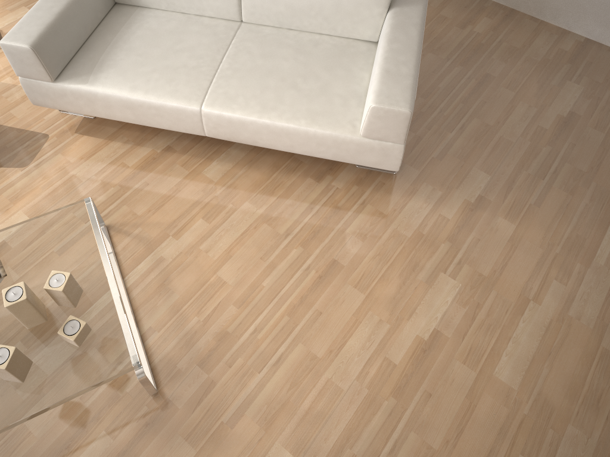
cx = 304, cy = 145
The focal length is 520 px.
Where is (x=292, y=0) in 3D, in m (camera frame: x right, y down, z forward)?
(-0.06, -0.69, 2.47)

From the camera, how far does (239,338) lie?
1.99m

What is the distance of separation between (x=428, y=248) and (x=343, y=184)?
0.49 meters

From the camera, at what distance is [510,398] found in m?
1.86

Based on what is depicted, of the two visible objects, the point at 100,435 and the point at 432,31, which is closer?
the point at 100,435

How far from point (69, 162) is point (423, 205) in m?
1.70

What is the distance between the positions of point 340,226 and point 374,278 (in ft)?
0.92

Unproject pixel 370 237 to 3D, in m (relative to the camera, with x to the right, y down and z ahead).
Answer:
(0.29, 0.40, 2.28)

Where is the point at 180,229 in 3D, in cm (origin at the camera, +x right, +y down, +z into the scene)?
(-55, 37, 229)

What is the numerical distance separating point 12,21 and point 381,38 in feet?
7.75

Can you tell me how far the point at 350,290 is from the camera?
2121 millimetres

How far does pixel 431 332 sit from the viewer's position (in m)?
2.01

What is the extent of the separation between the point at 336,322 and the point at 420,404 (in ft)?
1.34

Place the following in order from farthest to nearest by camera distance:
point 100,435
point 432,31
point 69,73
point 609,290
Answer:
point 432,31 → point 69,73 → point 609,290 → point 100,435

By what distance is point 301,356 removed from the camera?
76.7 inches

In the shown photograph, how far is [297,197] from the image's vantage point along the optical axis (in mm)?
2414

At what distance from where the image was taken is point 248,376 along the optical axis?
190 cm

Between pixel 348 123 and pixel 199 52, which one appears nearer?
pixel 348 123

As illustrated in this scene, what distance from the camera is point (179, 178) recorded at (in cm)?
247

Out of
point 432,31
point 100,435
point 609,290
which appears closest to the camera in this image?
point 100,435

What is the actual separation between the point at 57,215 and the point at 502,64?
2.45m

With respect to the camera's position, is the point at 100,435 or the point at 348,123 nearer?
the point at 100,435

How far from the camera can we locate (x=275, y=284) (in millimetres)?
2133
